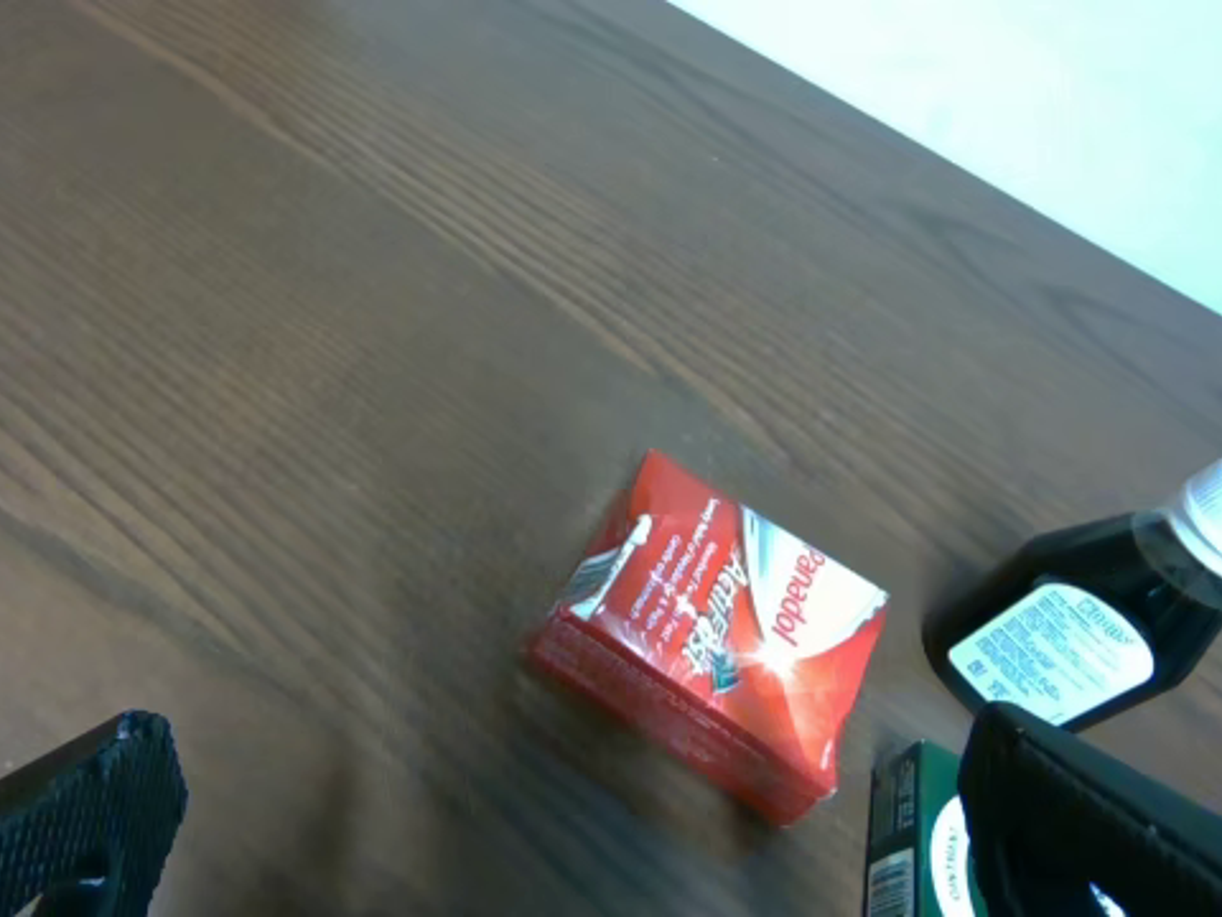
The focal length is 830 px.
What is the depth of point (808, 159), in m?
0.48
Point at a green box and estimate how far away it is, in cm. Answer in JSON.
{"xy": [920, 867], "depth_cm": 20.4}
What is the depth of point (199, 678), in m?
0.21
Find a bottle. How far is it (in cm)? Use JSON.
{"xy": [1080, 632], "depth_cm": 23.1}
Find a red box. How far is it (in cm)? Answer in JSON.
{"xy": [711, 627], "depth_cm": 21.9}
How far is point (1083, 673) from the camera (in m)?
0.24
